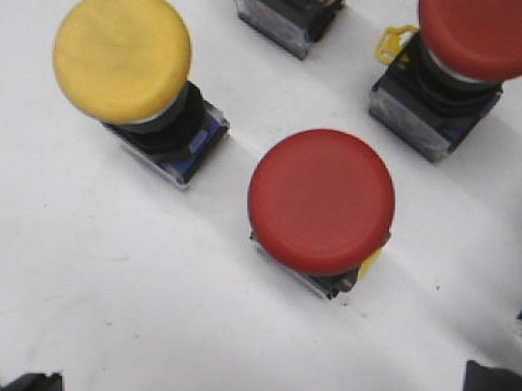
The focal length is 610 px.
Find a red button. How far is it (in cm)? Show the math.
Pixel: (320, 197)
Edge pixels: (321, 129), (321, 274)
Span in pixels = 274 - 129 = 145 px
Actual span: about 3.8 cm
Depth = focal length * actual span / span in pixels = 610 * 3.8 / 145 = 16.0 cm
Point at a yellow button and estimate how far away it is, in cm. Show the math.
Pixel: (121, 50)
Edge pixels: (54, 62), (189, 62)
Span in pixels = 189 - 54 = 135 px
Actual span: about 3.6 cm
Depth = focal length * actual span / span in pixels = 610 * 3.6 / 135 = 16.3 cm
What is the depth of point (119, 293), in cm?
23.0
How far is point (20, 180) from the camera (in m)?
0.238
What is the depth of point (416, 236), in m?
0.227
